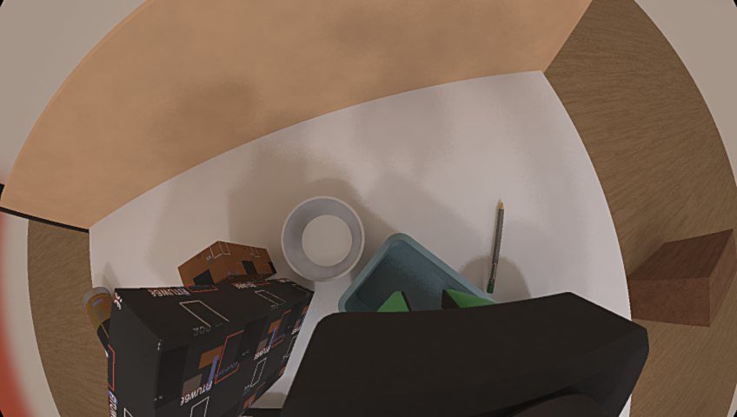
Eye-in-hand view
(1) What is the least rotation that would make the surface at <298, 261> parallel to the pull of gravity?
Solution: 30 deg
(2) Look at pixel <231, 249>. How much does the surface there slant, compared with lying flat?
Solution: 90 deg
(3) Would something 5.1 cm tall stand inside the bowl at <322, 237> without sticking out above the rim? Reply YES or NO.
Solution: NO
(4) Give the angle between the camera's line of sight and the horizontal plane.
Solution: 77 deg
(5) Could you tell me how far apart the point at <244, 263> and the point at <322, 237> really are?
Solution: 9.2 cm
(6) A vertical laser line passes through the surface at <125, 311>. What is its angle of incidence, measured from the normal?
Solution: 1 deg
